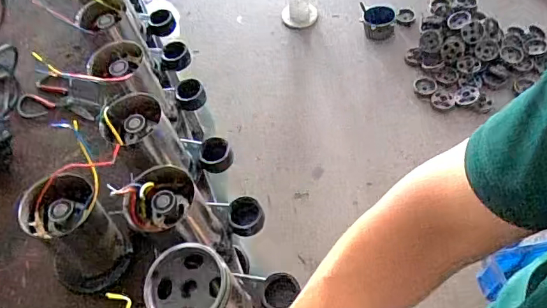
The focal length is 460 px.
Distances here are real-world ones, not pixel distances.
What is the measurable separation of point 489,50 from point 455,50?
0.445 ft

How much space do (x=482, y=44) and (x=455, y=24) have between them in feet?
0.44

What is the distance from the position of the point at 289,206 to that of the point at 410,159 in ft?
1.52

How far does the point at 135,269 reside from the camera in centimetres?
69.5

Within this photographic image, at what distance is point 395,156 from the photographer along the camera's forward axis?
1.65 m

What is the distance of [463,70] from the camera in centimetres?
180.2

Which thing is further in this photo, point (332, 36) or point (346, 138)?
point (332, 36)

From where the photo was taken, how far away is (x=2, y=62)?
0.88 metres

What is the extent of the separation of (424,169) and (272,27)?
172.9cm

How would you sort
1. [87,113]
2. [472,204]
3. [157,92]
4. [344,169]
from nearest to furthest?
[472,204]
[157,92]
[87,113]
[344,169]

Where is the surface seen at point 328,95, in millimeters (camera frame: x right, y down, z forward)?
(219, -232, 1813)

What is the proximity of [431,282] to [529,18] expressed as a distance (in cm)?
188.3

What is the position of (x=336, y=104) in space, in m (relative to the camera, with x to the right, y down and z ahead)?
(0.247, -0.194, 1.793)

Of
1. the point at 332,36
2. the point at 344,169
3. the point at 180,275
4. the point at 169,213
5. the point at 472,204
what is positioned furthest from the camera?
the point at 332,36

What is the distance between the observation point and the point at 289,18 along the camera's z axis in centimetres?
199.7

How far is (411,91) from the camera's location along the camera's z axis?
1.80 meters

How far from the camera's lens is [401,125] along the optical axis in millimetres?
1702

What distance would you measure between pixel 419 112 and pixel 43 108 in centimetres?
130.1

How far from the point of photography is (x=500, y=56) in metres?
1.80

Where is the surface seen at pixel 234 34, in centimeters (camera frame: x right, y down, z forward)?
(-16.9, -52.4, 200.3)

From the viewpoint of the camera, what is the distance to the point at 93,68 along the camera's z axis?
707 mm

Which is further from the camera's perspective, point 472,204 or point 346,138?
point 346,138

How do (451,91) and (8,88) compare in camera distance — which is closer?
(8,88)
